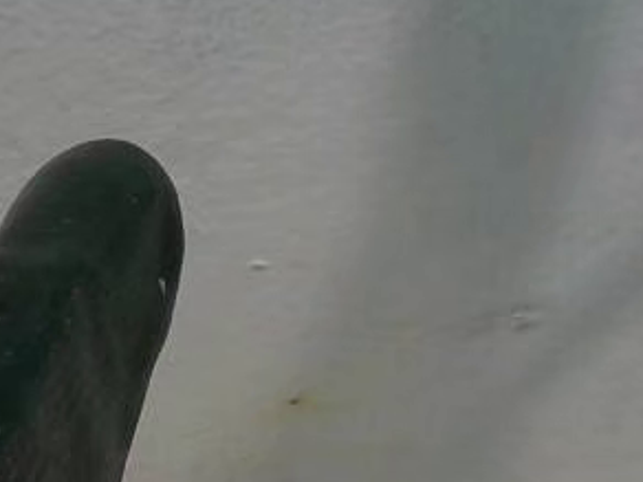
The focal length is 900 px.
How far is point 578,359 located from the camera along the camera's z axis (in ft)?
0.948

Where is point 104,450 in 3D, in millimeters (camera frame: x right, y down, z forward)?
(-19, 18, 81)

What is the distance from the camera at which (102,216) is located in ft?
0.283

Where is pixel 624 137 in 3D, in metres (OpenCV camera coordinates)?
(0.081, -0.028, 0.232)

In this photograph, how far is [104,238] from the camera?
0.083 meters

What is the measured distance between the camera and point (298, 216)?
0.240m

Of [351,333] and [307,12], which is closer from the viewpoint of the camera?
[307,12]

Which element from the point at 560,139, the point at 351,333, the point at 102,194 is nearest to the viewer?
the point at 102,194

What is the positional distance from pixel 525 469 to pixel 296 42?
0.626 feet

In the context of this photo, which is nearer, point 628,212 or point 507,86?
point 507,86

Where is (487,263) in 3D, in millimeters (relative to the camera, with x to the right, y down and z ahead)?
(48, 6, 257)

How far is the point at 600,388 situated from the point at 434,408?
56mm

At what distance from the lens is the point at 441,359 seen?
0.282m

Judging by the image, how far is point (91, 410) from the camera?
7.7 centimetres

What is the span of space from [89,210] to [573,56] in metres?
0.159

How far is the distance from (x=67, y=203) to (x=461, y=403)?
229 millimetres

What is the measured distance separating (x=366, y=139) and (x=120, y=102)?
60mm

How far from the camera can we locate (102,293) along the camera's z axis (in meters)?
0.078

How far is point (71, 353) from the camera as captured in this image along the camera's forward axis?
7.1 centimetres

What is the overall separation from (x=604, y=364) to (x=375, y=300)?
85 millimetres

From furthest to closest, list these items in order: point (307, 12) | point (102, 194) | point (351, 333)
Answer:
point (351, 333) > point (307, 12) > point (102, 194)

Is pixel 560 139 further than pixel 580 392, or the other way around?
pixel 580 392

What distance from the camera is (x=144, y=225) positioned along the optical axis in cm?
9.1
